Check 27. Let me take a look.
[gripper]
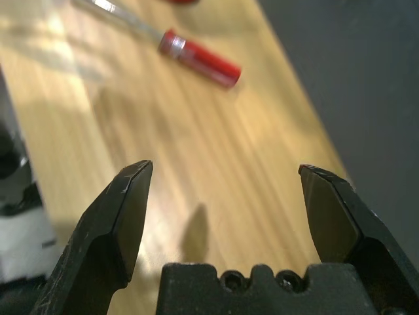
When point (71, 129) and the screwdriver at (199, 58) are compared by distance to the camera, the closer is point (71, 129).
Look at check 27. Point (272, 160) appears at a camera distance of 25.6 centimeters.
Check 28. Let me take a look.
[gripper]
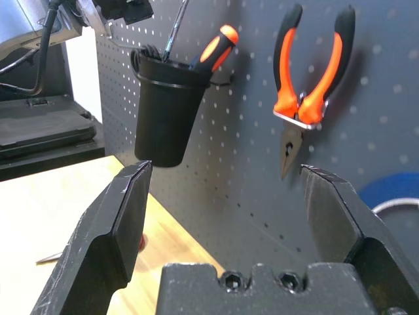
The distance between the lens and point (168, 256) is 43.5 centimeters.
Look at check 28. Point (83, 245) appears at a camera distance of 7.4 centimeters.
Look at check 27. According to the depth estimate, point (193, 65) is 25.9 centimeters from the camera.
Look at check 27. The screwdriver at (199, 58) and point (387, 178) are 22.0 centimeters apart.
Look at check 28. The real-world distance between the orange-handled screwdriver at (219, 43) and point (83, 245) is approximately 25.0 centimeters.
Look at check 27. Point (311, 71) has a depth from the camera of 28.9 centimeters.
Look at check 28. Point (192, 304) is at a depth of 5.5 centimeters.
